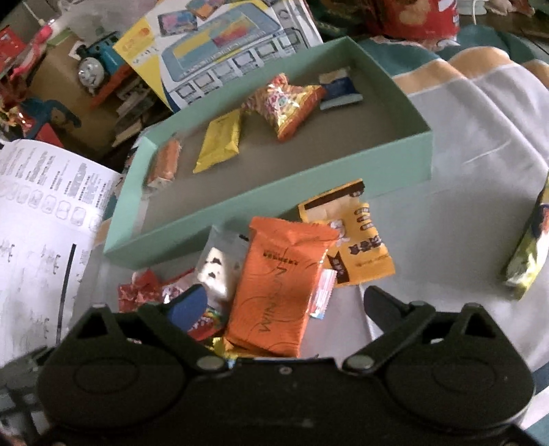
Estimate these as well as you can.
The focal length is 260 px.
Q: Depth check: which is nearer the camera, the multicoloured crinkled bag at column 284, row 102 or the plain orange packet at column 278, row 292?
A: The closer one is the plain orange packet.
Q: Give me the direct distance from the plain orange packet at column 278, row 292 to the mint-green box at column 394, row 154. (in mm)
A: It's about 134 mm.
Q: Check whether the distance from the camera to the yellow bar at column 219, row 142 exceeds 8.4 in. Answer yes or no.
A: Yes.
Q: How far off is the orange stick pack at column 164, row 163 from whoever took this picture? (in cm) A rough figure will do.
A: I'd estimate 35 cm.
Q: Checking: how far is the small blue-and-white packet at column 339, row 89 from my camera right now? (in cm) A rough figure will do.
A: That's 29 cm.
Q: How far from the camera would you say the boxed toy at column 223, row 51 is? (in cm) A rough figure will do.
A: 34 cm or so.
